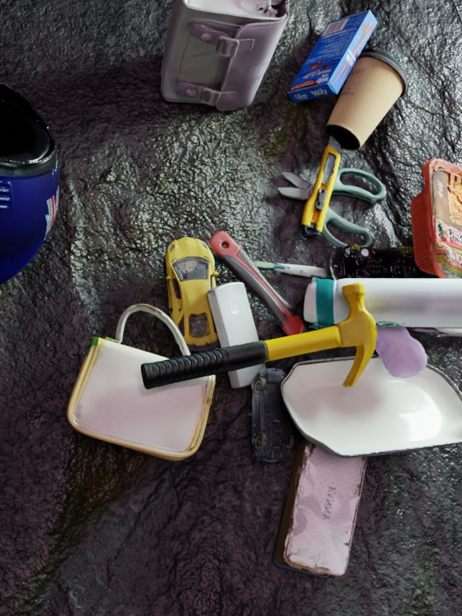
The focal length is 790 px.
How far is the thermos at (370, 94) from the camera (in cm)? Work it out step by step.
Edge pixels: (394, 59), (332, 136)
True span parallel to the image plane ≈ 14.8 cm
Apparent span = √((394 - 332)² + (136 - 59)²) = 99 px
Depth = focal length × true span / apparent span = 790 × 14.8 / 99 = 118.1 cm
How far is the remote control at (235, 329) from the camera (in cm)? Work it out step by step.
Edge pixels: (224, 284), (250, 384)
True span parallel to the image plane ≈ 13.5 cm
Apparent span = √((250 - 224)² + (384 - 284)²) = 103 px
Depth = focal length × true span / apparent span = 790 × 13.5 / 103 = 103.5 cm
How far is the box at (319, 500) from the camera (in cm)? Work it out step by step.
Edge pixels: (333, 454), (306, 572)
True span parallel to the image plane ≈ 15.3 cm
Apparent span = √((333 - 306)² + (572 - 454)²) = 121 px
Depth = focal length × true span / apparent span = 790 × 15.3 / 121 = 99.9 cm
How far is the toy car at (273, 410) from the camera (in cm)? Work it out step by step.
Edge pixels: (268, 367), (273, 462)
True span parallel to the image plane ≈ 12.2 cm
Apparent span = √((273 - 268)² + (462 - 367)²) = 95 px
Depth = focal length × true span / apparent span = 790 × 12.2 / 95 = 101.5 cm
